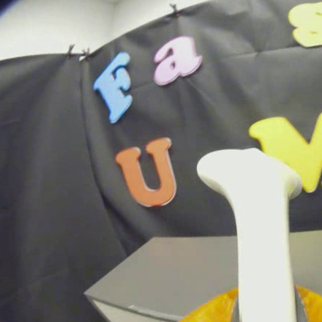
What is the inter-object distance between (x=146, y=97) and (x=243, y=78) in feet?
1.29

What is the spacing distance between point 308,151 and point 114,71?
0.94 m

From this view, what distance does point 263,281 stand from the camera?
0.09m

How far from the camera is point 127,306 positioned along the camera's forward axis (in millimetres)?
362

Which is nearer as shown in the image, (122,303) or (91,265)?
(122,303)

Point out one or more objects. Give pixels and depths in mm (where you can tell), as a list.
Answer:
- grey box (208, 268): 423 mm
- white garment steamer (263, 272)
- black booth wall (18, 206)

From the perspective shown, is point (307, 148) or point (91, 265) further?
point (91, 265)

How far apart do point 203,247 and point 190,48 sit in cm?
77.0

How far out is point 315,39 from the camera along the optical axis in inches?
23.03

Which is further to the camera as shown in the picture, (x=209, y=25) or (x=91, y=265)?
(x=91, y=265)

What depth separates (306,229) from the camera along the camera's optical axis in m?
0.67

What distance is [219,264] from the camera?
42.9 cm

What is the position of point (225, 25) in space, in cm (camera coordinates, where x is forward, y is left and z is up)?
(73.9, -15.5, 59.7)

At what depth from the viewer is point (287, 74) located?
2.149 feet

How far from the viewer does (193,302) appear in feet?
1.05

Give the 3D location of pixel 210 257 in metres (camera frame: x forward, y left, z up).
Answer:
(0.473, -0.096, -0.241)

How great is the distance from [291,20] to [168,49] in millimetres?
473

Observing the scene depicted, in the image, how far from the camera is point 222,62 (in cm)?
75.3
